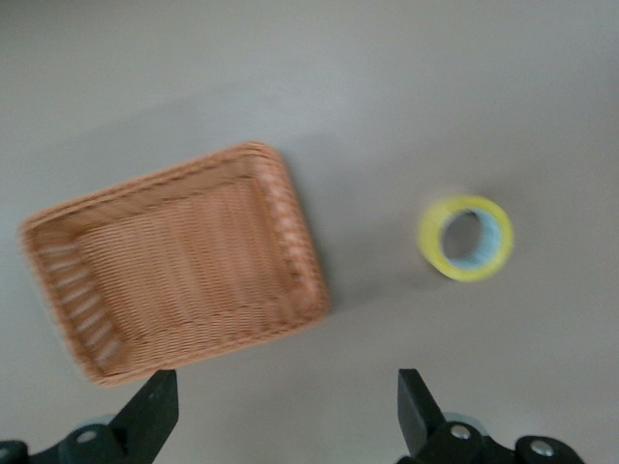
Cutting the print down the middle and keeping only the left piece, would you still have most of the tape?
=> No.
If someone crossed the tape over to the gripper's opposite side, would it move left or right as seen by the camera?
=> Left.
